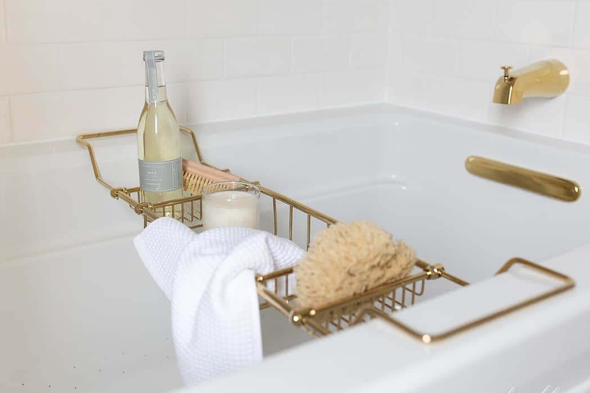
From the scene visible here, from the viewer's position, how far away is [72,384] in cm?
118

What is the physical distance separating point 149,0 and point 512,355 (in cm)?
103

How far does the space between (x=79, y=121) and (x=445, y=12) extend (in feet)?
2.88

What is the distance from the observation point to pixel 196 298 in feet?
2.18

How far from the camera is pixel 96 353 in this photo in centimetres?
120

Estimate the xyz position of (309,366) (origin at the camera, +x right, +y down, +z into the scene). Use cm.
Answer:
(1, 12, 48)

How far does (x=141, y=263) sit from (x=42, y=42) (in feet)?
1.45

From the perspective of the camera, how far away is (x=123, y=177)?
1.20 m

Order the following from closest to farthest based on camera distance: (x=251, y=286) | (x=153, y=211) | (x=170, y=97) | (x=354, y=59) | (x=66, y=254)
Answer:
(x=251, y=286) < (x=153, y=211) < (x=66, y=254) < (x=170, y=97) < (x=354, y=59)

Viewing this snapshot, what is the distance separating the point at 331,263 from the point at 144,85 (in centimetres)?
85

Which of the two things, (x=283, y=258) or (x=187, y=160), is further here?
(x=187, y=160)

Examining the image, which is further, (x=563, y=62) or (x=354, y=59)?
(x=354, y=59)

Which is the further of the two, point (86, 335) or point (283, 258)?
point (86, 335)

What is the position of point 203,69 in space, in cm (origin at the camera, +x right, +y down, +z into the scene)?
(-20, -27, 140)

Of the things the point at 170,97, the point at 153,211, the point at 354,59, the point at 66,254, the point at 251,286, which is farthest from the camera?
the point at 354,59

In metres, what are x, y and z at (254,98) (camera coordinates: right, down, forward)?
(-0.09, -0.22, 1.50)

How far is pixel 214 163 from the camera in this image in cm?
133

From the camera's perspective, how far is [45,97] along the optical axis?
1214mm

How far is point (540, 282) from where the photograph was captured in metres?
0.62

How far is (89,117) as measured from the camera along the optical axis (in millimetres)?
1270

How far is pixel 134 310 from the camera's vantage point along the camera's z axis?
123 centimetres

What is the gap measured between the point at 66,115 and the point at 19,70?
0.12m

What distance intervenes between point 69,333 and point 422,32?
1071 millimetres
